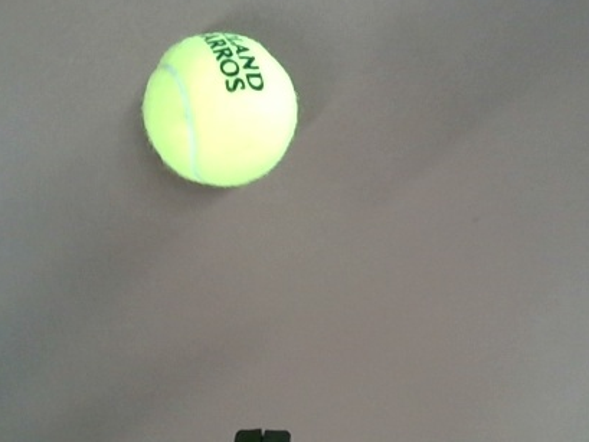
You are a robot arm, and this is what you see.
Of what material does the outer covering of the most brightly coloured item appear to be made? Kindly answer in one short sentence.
It appears to be covered in fuzzy felt.
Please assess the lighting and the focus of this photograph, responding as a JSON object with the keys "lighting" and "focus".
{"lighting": "somewhat dim and uneven, with soft shadows across the surface", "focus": "slightly soft"}
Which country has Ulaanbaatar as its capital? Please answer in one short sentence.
Ulaanbaatar is the capital of Mongolia.
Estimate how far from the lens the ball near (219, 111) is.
231 millimetres
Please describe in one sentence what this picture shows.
A bright yellow-green tennis ball with dark lettering rests on a plain greyish-brown surface, with the small dark tips of what appears to be a gripper visible at the bottom edge.
